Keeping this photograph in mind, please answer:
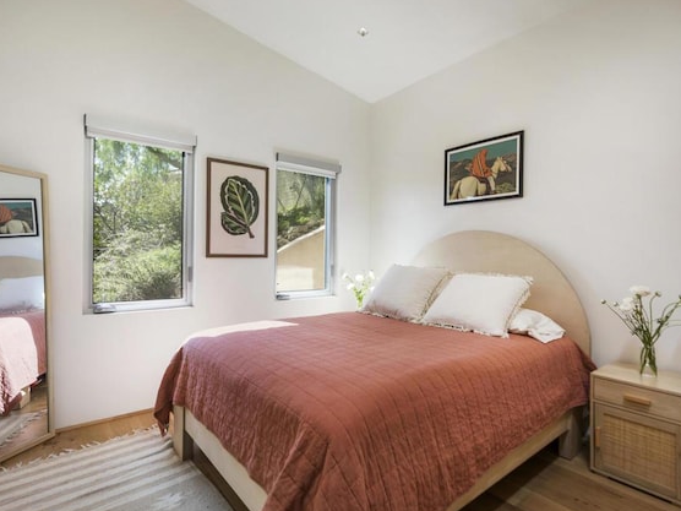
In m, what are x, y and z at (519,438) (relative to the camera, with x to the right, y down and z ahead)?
(0.80, 0.82, 1.70)

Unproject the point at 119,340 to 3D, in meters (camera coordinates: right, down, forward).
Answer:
(-1.55, 0.59, 2.54)

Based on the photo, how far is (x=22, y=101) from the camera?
7.15 ft

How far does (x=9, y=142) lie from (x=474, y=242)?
10.5 feet

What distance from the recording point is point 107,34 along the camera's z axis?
8.08ft

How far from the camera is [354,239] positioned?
154 inches

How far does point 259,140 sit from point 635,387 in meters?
3.01

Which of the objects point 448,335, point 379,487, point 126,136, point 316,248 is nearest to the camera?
point 379,487

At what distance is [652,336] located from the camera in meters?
2.08

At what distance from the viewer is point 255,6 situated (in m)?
2.77

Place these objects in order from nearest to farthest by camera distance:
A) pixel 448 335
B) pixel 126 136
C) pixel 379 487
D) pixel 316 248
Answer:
1. pixel 379 487
2. pixel 448 335
3. pixel 126 136
4. pixel 316 248

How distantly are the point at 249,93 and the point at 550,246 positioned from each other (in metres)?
2.64

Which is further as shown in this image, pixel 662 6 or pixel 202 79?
pixel 202 79

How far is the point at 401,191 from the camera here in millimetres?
3698

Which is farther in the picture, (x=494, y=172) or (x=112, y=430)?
(x=494, y=172)

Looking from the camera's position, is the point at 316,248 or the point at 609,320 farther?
the point at 316,248

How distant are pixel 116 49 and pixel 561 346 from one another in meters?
3.41

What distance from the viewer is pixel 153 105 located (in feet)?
8.69

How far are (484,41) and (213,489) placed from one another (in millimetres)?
3457

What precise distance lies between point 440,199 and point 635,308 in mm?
1652

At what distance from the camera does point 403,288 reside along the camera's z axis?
2.76 metres

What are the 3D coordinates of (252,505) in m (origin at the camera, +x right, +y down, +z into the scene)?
(-0.33, 0.94, 1.39)

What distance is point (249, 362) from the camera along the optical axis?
1567 millimetres
